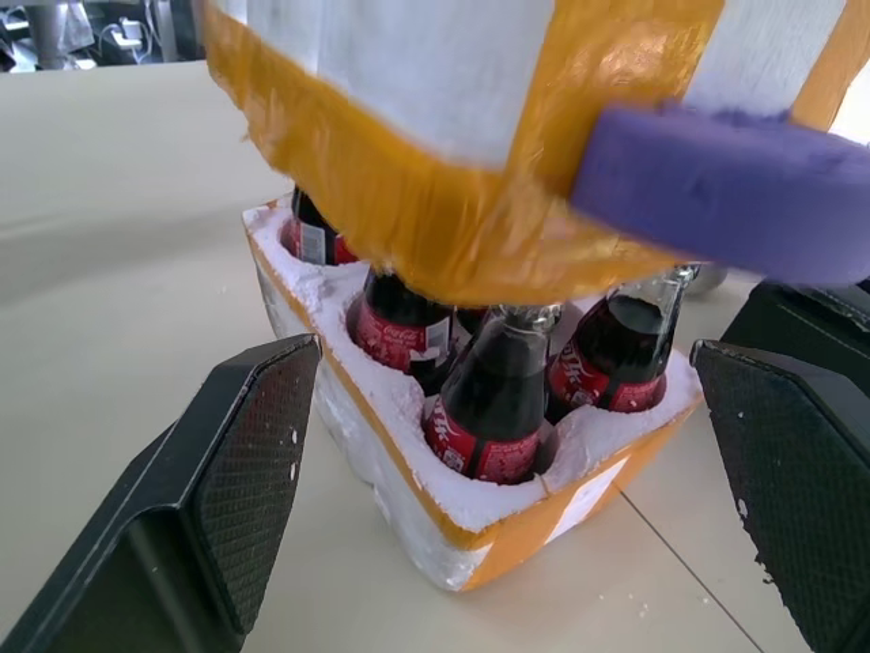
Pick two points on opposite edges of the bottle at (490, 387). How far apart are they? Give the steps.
True span ≈ 4.2 cm
Edges: (448, 379), (546, 398)
Apparent span = √((546 - 448)² + (398 - 379)²) = 100 px
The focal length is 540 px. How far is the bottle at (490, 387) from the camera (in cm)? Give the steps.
Distance from the camera = focal length × true span / apparent span = 540 × 4.2 / 100 = 22.7 cm
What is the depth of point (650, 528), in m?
0.339
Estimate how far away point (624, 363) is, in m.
0.256
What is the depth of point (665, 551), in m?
0.330
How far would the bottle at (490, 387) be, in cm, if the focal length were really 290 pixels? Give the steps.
Distance from the camera = focal length × true span / apparent span = 290 × 4.2 / 100 = 12.2 cm
